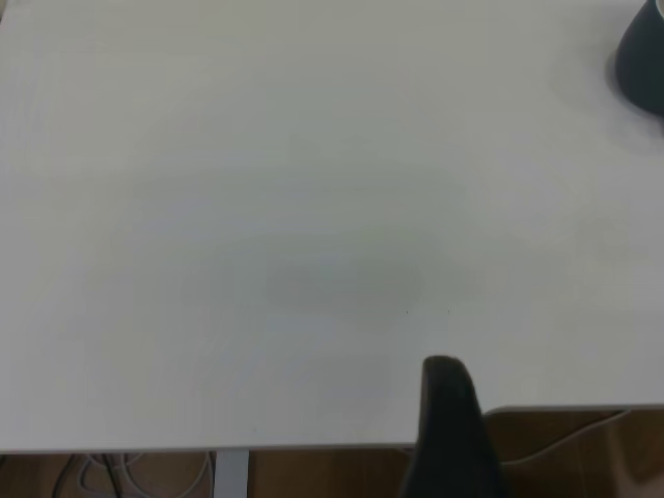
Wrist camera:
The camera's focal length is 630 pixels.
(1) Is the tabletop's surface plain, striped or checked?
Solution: Plain
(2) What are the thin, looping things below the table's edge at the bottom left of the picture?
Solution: Cables
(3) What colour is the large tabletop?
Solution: White
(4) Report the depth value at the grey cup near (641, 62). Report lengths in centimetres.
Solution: Approximately 53.5 centimetres
